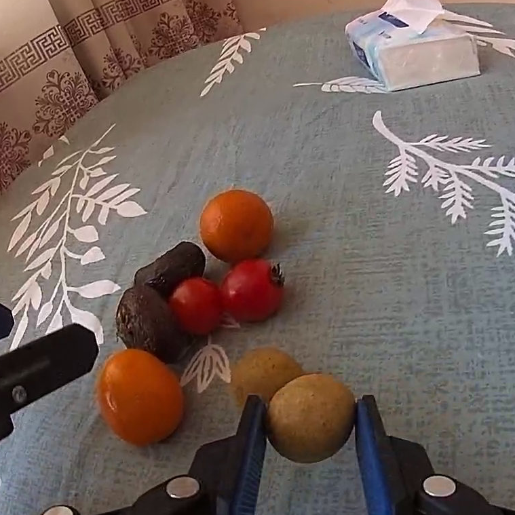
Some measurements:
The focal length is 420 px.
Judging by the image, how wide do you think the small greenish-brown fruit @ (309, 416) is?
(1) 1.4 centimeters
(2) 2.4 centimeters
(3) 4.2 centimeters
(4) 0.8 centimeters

(2)

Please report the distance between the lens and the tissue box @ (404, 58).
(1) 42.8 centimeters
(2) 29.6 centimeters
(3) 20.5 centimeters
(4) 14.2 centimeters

(2)

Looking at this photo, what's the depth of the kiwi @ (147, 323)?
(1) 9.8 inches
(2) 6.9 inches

(2)

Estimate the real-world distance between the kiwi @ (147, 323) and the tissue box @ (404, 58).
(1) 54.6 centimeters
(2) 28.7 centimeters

(2)

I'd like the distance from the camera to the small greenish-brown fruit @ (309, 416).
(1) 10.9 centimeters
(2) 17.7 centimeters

(1)

